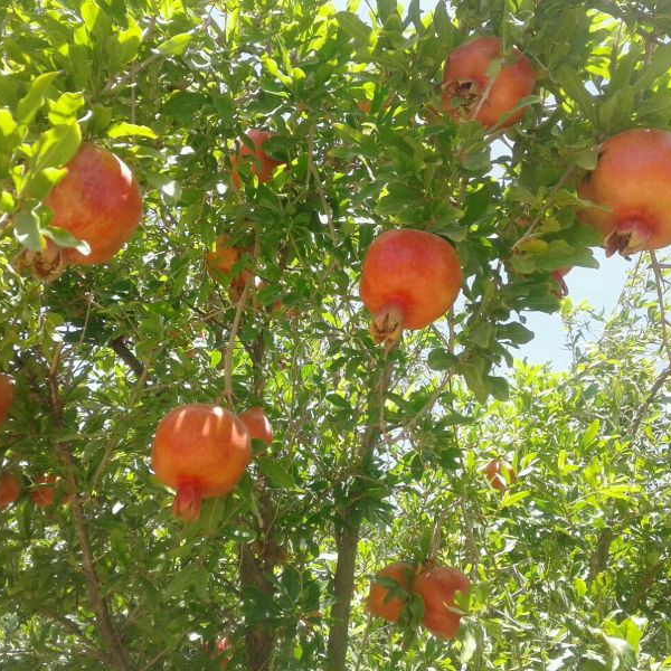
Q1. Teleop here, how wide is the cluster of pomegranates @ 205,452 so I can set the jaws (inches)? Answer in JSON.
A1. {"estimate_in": 3.4}

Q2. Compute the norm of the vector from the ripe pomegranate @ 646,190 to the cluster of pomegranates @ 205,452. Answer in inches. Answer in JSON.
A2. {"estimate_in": 14.0}

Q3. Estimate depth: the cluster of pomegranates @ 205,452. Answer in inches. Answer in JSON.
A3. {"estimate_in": 30.6}

